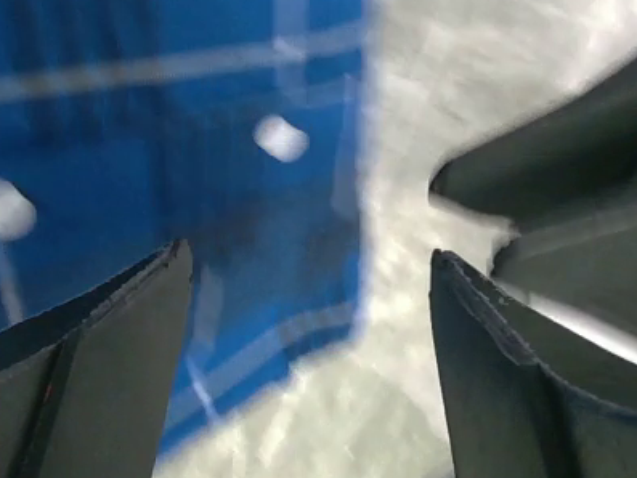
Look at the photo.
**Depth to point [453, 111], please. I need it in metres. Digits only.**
0.39

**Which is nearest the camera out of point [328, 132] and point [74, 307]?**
point [74, 307]

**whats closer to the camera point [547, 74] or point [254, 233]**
point [254, 233]

